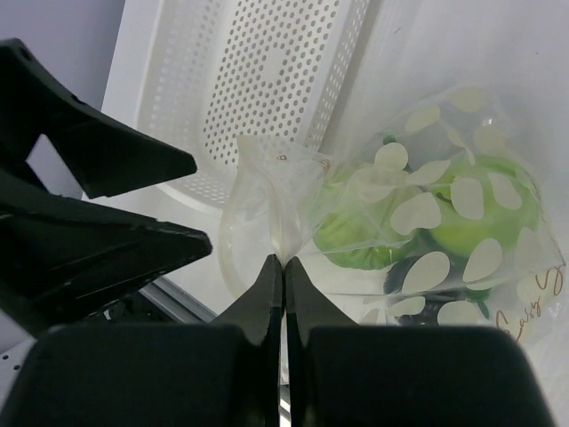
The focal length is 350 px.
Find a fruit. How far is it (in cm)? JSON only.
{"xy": [459, 235], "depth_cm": 24.8}
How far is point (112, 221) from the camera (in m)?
0.149
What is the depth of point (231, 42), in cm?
44.8
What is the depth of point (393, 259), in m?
0.271
